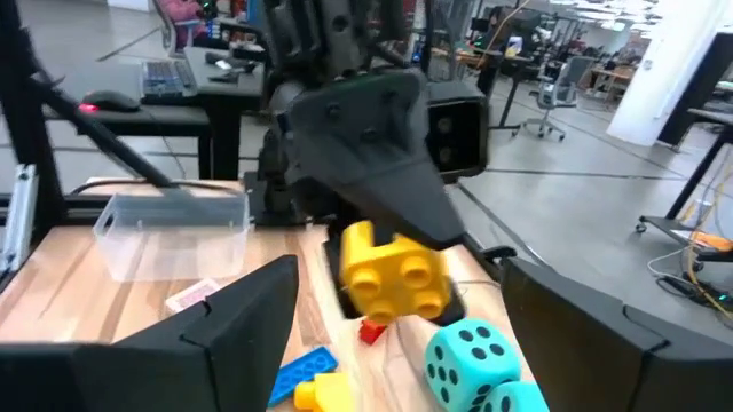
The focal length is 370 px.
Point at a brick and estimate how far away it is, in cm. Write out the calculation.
Position in the image: (389, 269)
Opposite edges: (340, 271), (449, 278)
Apparent span = √((449 − 340)² + (278 − 271)²) = 109 px
Real span ≈ 3.6 cm
Depth = focal length × real span ÷ apparent span = 370 × 3.6 ÷ 109 = 12.2 cm
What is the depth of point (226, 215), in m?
0.68
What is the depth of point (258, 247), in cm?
64.3
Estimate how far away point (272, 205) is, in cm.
70.6
